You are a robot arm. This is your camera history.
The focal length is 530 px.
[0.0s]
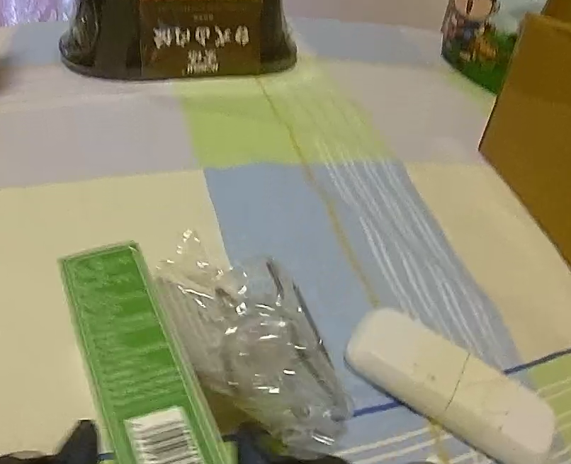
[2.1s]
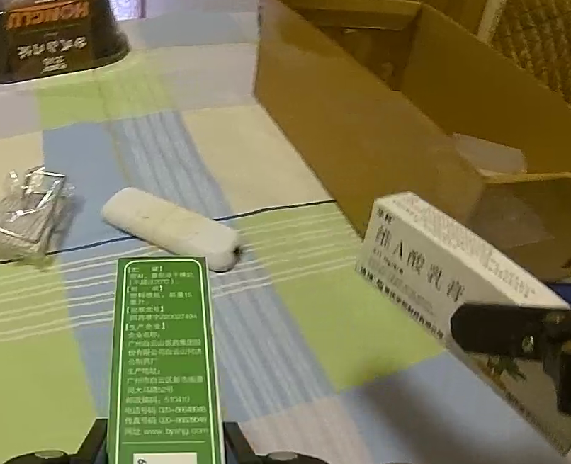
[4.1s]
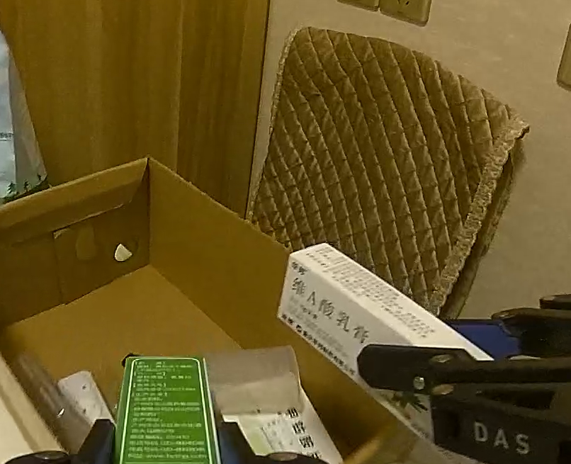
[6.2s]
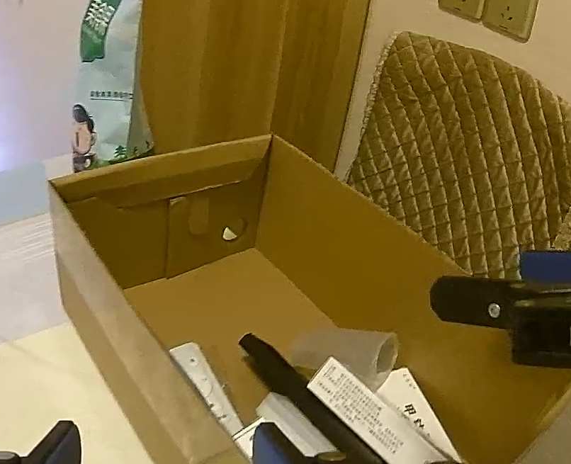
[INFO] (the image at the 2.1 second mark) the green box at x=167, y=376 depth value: 133 mm
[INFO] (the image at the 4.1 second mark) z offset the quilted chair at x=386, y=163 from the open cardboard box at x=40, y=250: 362 mm
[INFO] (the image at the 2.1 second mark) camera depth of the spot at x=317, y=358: 340 mm
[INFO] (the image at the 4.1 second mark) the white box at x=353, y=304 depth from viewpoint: 233 mm
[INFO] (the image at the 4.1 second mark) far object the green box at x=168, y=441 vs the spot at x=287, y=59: The spot at x=287, y=59
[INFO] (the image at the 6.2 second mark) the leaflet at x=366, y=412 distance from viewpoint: 326 mm
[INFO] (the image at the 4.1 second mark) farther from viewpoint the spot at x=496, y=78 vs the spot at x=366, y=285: The spot at x=496, y=78
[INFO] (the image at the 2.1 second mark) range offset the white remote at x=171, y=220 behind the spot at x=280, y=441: 102 mm
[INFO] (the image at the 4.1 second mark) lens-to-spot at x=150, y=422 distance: 128 mm
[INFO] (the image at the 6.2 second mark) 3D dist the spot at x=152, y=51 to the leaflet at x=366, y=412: 541 mm
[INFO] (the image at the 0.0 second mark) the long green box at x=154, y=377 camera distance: 149 mm
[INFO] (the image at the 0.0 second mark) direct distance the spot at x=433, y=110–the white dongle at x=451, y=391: 306 mm
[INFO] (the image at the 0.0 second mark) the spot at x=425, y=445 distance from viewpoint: 212 mm
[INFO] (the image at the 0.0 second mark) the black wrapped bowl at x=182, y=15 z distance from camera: 383 mm
